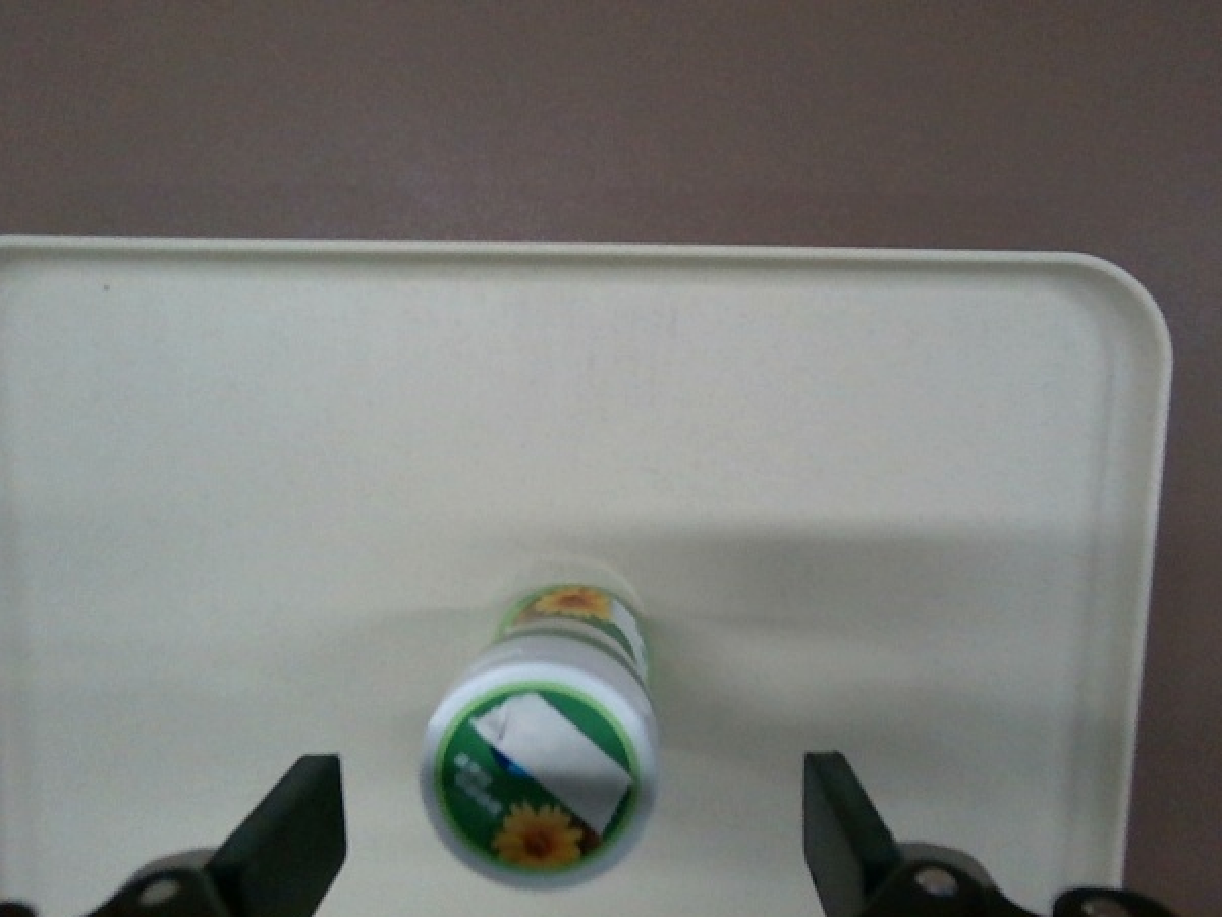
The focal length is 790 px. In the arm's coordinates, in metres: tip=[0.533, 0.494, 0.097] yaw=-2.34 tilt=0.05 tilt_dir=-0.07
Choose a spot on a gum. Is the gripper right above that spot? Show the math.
Gum: at (540, 757)
Going straight down, the gripper lands at: (584, 727)
Offset right in the image: about -0.010 m
Offset up in the image: about -0.007 m
Image right, in the arm's axes = (cos(yaw), sin(yaw)) = (cos(-2.34), sin(-2.34)) = (-0.696, -0.718)
Image up, in the arm's axes = (-sin(yaw), cos(yaw)) = (0.718, -0.696)
Move = offset right * image right + offset up * image up = -0.010 * (-0.696, -0.718) + (-0.007) * (0.718, -0.696) = (0.002, 0.012) m
New position = tip + move = (0.533, 0.494) + (0.002, 0.012) = (0.535, 0.506) m
Distance to move = sqrt(0.002^2 + 0.012^2) = 0.012 m
Lined up (within 0.02 m)? 0.012 < 0.02, so yes
